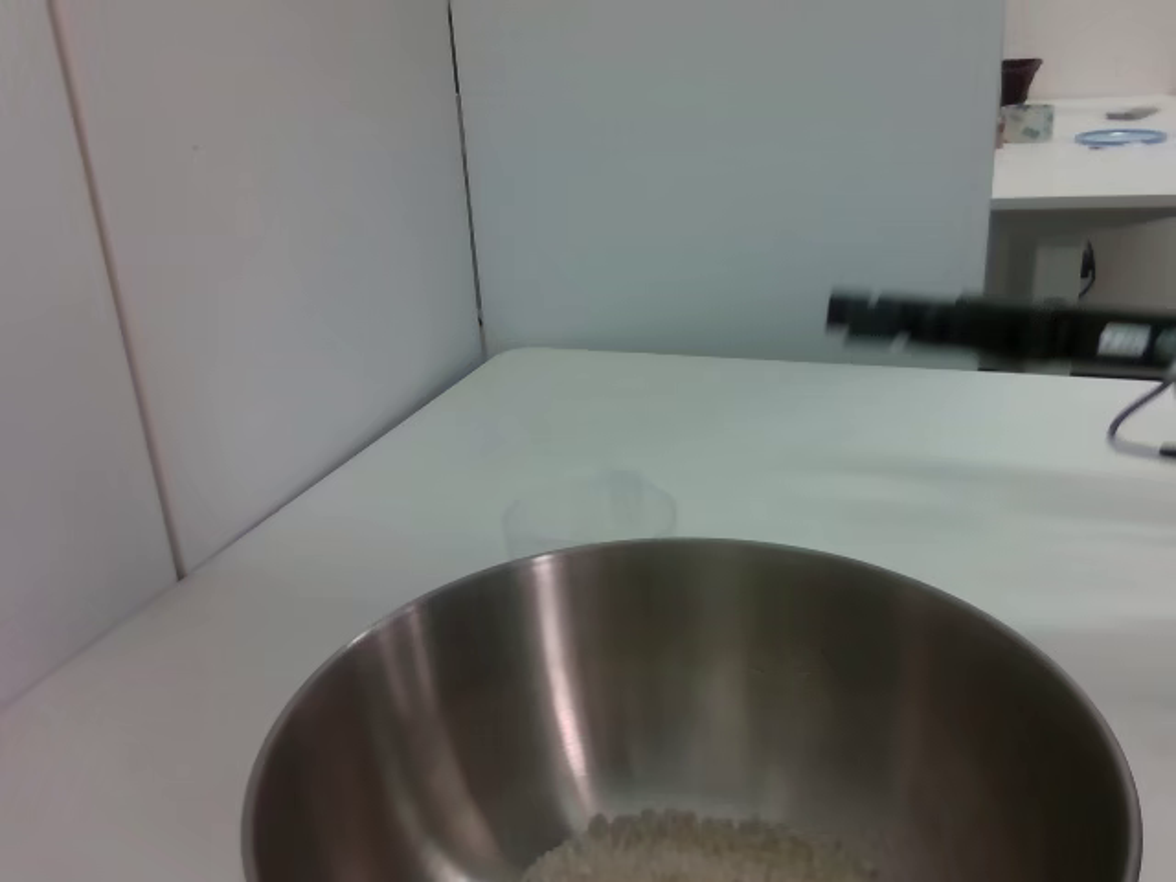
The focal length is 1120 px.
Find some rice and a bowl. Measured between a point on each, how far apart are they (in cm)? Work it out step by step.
Rice: pixel (651, 846), depth ≈ 37.7 cm
Bowl: pixel (814, 693), depth ≈ 38.2 cm
Gap in the image plane ≈ 7.5 cm
Depth gap = 38.2 - 37.7 = 0.5 cm
Total distance = sqrt(gap in the image plane^2 + depth gap^2) = sqrt(7.5^2 + 0.5^2) = 7.5 cm
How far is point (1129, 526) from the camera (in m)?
0.579
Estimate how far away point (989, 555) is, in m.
0.559
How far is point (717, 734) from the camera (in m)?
0.395
